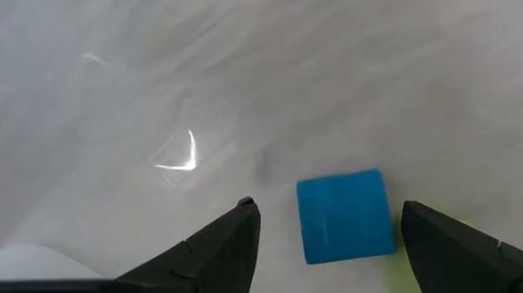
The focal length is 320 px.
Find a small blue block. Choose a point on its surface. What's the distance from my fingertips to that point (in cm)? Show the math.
Where the fingertips would meet: at (333, 213), depth ≈ 11.0 cm
Small blue block: at (343, 205), depth ≈ 10.8 cm
Ahead = object depth - fingertip depth = 10.8 - 11.0 = -0.2 cm
Right of the fingertips ≈ 0.3 cm
Down from the fingertips ≈ -0.3 cm
Total distance = √(ahead² + right² + down²) = √((-0.2)² + 0.3² + (-0.3)²) = 0.5 cm
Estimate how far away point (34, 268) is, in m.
0.140
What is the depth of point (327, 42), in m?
0.095
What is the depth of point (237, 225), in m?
0.084
